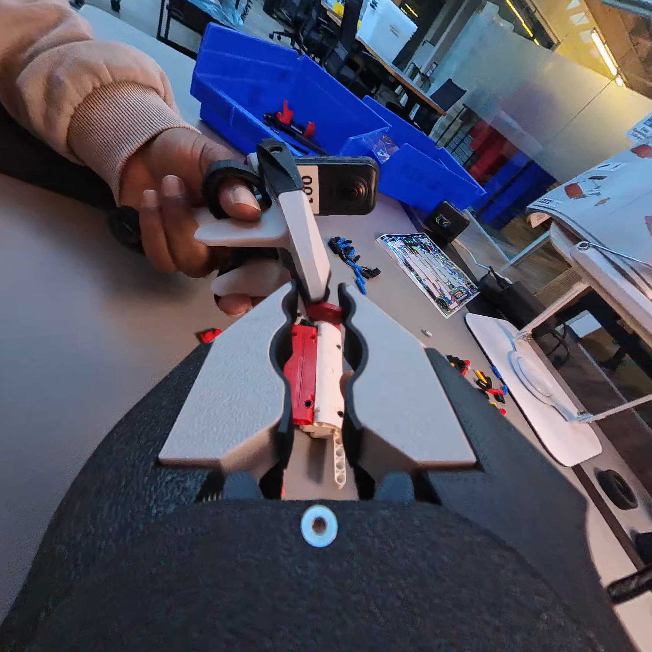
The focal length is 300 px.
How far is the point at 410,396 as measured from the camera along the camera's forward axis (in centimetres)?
7.9

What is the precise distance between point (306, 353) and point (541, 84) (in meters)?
5.445

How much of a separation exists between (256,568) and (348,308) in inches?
3.42

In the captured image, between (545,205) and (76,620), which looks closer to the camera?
(76,620)

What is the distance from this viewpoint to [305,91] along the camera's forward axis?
56.8 centimetres

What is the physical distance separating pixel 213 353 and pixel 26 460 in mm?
122

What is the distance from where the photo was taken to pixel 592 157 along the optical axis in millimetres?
3371

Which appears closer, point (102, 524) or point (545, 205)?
point (102, 524)

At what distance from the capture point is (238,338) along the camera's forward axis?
0.319 feet

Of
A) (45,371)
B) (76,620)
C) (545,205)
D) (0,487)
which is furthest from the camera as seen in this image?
(545,205)

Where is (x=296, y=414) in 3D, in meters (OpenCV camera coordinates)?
(-0.020, 0.058, 0.202)

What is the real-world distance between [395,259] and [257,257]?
316 millimetres

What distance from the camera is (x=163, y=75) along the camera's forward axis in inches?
8.81

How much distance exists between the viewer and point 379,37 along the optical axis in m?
3.484

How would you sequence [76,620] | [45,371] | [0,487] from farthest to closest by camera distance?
[45,371] > [0,487] > [76,620]

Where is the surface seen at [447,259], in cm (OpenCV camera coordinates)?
(23.6, -13.1, 59.0)

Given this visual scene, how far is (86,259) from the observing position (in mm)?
204

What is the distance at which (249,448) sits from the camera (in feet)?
0.219

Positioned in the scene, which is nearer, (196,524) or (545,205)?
(196,524)

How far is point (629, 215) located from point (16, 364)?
0.568m

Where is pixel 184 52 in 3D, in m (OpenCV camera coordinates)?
(-1.020, -1.975, 2.087)

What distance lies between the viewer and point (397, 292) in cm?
40.9

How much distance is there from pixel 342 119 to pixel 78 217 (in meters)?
0.529
